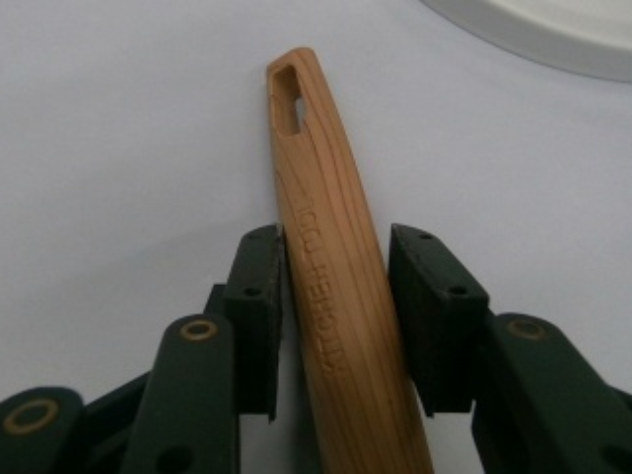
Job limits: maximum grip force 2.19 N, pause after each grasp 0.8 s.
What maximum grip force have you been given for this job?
2.19 N

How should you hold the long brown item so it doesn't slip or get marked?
Close the jaws squarely on its two sides with firm but moderate force, and lift it slowly.

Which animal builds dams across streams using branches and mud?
Beavers build dams across streams using branches and mud.

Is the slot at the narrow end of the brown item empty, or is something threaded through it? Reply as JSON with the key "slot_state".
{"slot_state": "empty"}

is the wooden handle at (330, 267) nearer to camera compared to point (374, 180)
yes

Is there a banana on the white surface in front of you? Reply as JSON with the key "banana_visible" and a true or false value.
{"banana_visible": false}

